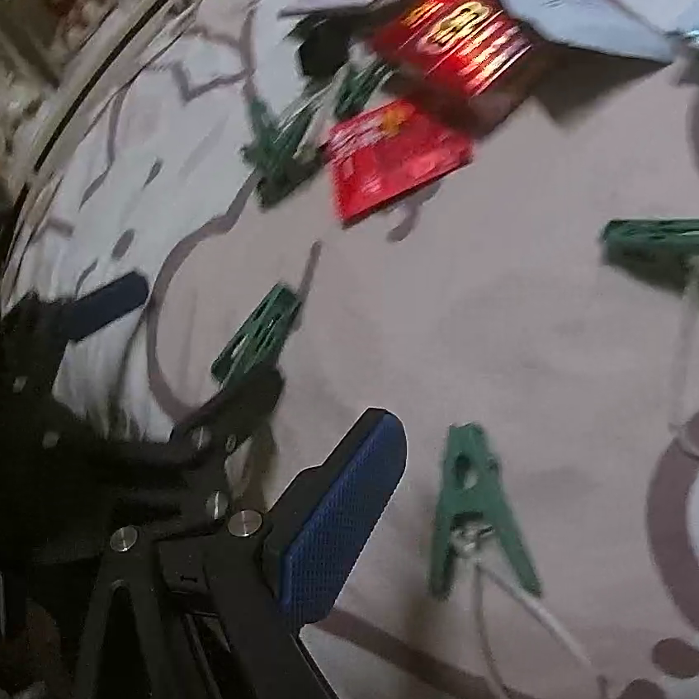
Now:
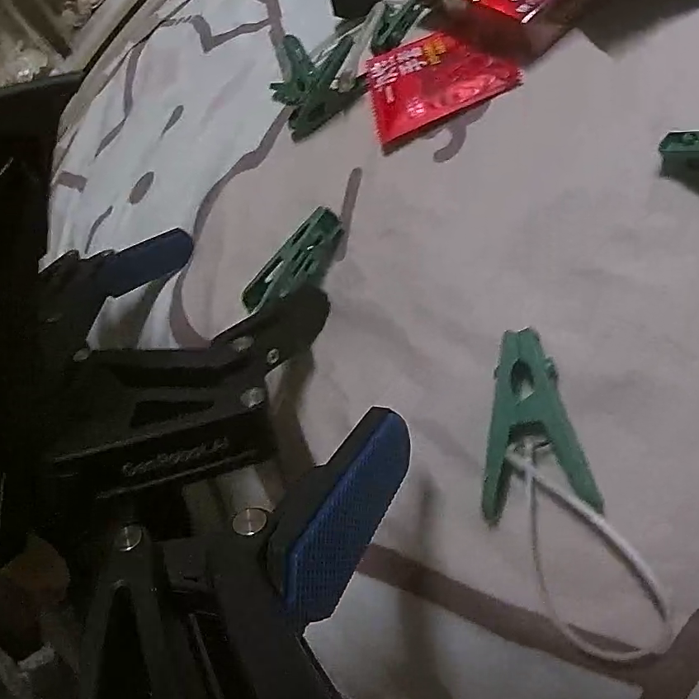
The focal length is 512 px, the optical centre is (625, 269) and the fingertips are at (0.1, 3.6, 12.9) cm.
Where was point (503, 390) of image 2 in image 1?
[448, 480]
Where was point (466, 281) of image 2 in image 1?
[416, 366]
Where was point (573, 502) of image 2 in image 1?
[512, 586]
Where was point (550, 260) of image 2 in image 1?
[496, 348]
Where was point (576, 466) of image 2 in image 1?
[516, 552]
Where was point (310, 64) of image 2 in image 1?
[276, 131]
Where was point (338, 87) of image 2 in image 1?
[301, 157]
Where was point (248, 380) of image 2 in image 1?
[207, 477]
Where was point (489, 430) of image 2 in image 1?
[436, 514]
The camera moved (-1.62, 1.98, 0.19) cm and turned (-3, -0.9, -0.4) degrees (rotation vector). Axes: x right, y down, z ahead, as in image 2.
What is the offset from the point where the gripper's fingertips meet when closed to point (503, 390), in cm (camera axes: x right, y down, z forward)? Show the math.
In image 1: (448, 480)
Lens distortion: too large to triangulate
Depth by eye ≈ 13.0 cm
Right of the camera ≈ -3.2 cm
Down from the camera ≈ 3.2 cm
From the fingertips = (right, down, depth) − fingertips = (-3.2, 3.2, 13.0) − (0.1, 3.6, 12.9) = (-3.3, -0.4, 0.1) cm
Between the fingers? maybe
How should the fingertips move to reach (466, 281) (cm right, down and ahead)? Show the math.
In image 1: (416, 366)
Lens distortion: too large to triangulate
Depth by eye ≈ 15.6 cm
Right of the camera ≈ -5.0 cm
Down from the camera ≈ 0.4 cm
From the fingertips = (right, down, depth) − fingertips = (-5.0, 0.4, 15.6) − (0.1, 3.6, 12.9) = (-5.1, -3.2, 2.7) cm
Between the fingers? no
